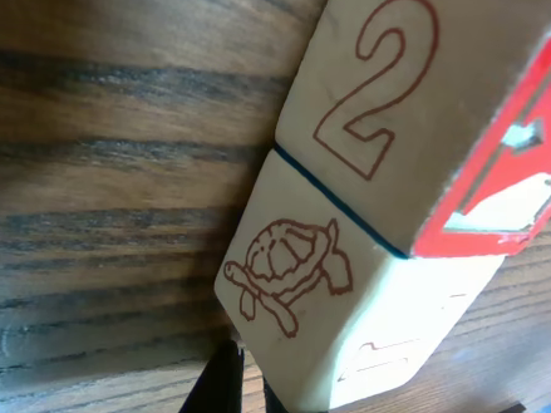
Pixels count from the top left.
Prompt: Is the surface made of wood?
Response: Yes, the surface shows a clear wood grain.

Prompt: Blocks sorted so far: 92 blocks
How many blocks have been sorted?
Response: 92 blocks

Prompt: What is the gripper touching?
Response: A block with an animal drawing

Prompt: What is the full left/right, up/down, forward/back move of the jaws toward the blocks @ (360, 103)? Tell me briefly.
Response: Head 1.5 cm right, 6.2 cm up and 1.8 cm back.

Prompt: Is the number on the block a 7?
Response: No, the number on the block is a 2.

